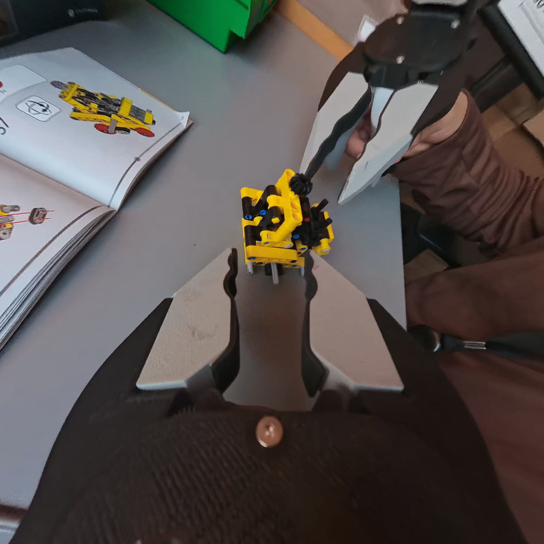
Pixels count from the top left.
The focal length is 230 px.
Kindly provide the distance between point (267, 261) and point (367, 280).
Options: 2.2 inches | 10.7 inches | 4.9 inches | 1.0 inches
4.9 inches
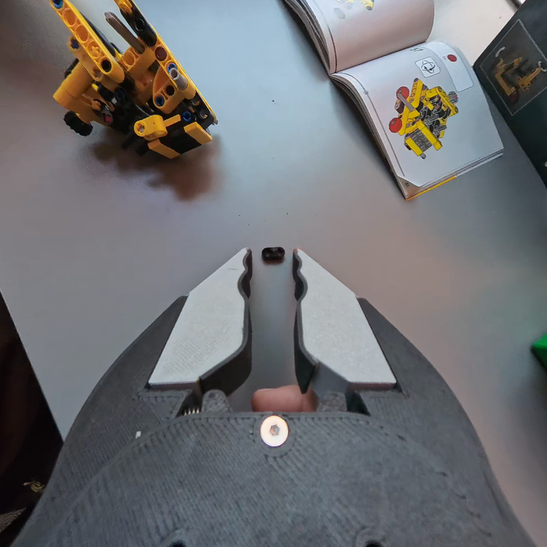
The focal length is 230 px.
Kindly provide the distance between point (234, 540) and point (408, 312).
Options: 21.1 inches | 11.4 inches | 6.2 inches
6.2 inches
